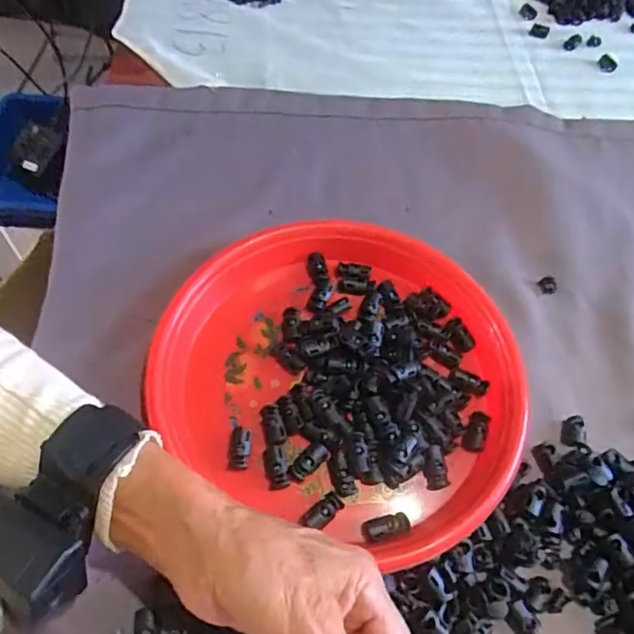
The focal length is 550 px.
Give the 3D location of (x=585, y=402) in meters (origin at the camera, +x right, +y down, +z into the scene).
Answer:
(0.200, 0.064, 0.413)

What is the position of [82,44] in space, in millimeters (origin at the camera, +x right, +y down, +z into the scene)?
(-530, -615, 1250)

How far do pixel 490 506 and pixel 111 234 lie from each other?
38.4 centimetres

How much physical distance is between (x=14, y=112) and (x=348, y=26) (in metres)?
0.580

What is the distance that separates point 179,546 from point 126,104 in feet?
1.429

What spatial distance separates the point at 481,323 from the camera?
42.8cm

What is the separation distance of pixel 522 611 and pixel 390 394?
0.497 feet

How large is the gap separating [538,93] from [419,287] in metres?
0.312

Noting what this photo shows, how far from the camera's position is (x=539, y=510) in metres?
0.353

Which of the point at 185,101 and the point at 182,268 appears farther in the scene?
the point at 185,101

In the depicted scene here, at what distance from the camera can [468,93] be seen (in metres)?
0.599

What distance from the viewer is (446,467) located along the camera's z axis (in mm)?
380

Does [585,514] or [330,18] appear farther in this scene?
[330,18]

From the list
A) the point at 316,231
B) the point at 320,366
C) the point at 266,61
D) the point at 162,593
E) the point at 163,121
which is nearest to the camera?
the point at 162,593

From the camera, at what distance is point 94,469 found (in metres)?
0.264

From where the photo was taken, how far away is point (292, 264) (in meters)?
0.453

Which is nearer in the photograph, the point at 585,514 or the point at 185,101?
the point at 585,514

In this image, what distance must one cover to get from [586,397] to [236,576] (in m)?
0.303

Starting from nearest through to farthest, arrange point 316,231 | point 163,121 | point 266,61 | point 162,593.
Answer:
1. point 162,593
2. point 316,231
3. point 163,121
4. point 266,61

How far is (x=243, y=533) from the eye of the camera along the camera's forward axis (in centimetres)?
24.2

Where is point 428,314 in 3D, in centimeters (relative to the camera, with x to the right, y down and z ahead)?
(8.8, -0.2, 43.6)

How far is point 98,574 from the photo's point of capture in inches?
13.20

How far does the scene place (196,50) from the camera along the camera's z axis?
601 mm
